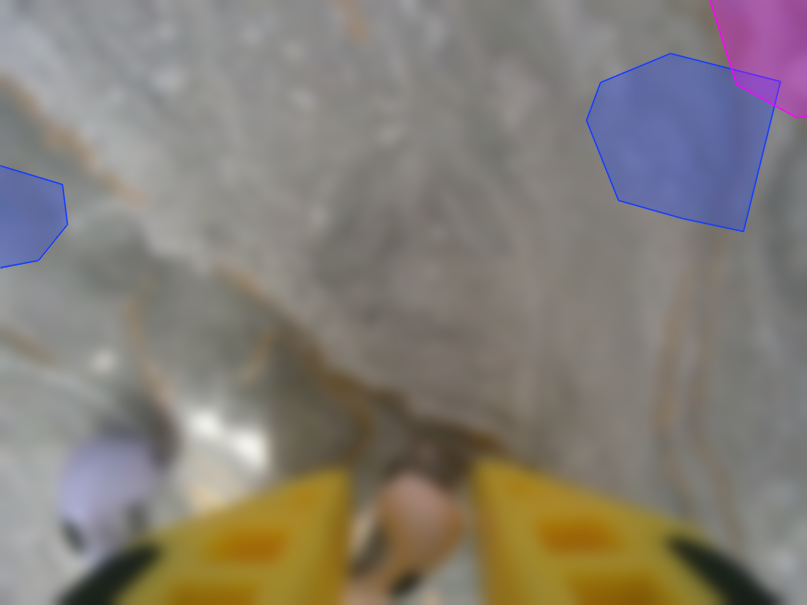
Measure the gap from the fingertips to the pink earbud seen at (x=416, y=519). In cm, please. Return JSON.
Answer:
{"result_cm": 1}
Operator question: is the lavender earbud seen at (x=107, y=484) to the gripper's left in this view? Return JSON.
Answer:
{"result": true}
